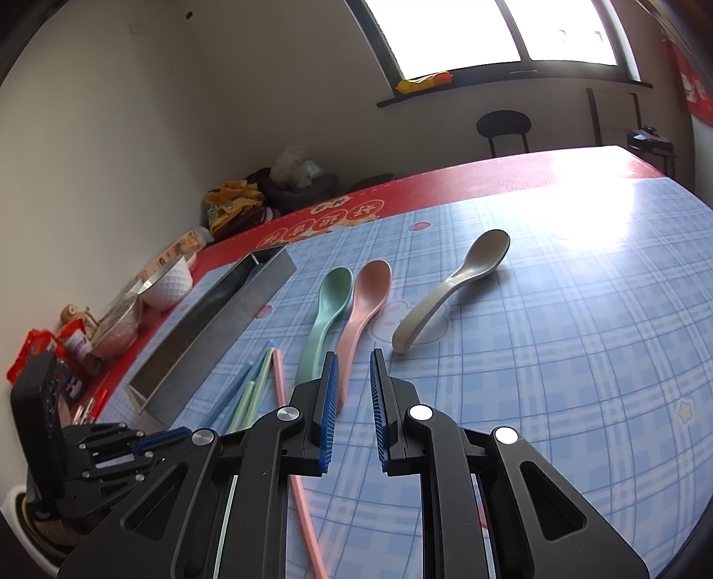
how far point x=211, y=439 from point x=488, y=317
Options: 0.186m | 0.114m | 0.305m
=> 0.186m
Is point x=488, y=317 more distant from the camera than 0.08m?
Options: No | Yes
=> Yes
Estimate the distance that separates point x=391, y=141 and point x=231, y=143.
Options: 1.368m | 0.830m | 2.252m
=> 0.830m
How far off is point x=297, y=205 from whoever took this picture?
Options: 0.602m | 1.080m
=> 1.080m
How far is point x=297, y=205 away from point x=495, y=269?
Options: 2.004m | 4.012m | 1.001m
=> 1.001m
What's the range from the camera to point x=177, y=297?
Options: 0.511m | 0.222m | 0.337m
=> 0.511m
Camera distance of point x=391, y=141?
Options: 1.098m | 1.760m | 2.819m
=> 1.098m
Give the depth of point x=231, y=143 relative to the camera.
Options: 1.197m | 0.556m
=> 1.197m
